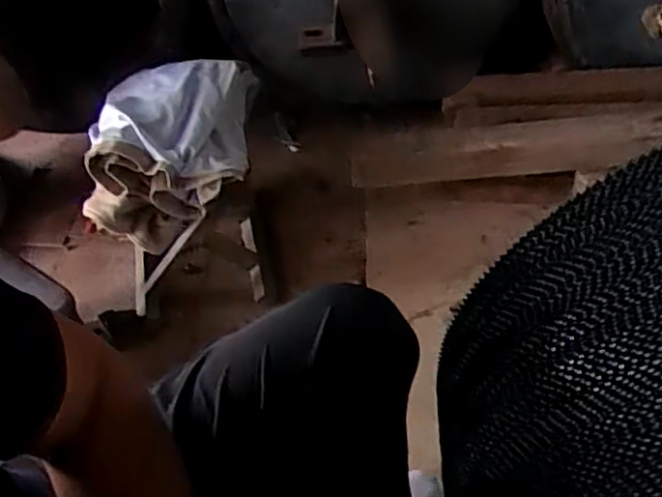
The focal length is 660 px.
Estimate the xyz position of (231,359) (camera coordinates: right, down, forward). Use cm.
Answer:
(-8.9, 9.9, 58.7)

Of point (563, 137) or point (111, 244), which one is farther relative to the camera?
point (111, 244)

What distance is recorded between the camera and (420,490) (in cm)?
89.4

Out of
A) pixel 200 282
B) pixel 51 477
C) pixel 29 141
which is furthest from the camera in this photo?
pixel 29 141

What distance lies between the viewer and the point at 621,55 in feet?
3.964

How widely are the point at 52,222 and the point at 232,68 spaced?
1.728 feet

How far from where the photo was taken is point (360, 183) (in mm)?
1197

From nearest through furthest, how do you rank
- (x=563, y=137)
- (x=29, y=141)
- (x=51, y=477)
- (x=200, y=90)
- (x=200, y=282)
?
(x=51, y=477)
(x=200, y=90)
(x=563, y=137)
(x=200, y=282)
(x=29, y=141)

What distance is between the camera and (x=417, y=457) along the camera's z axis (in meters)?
0.999

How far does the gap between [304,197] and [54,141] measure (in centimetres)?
56.9

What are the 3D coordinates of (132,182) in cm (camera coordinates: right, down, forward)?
(-27.2, -9.1, 90.3)

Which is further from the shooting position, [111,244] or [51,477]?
[111,244]

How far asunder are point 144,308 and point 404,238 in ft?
1.644

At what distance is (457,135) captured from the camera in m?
1.156

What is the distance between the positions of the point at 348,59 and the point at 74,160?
2.173 feet

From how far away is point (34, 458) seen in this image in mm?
423

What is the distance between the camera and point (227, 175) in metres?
0.884

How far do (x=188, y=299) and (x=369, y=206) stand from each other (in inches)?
15.92

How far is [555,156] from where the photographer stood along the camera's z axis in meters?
1.146

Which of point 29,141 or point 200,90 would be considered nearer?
point 200,90

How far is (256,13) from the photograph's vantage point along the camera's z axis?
1245mm

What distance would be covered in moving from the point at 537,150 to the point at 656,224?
788 millimetres

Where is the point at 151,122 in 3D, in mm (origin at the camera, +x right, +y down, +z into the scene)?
(-258, -181, 944)
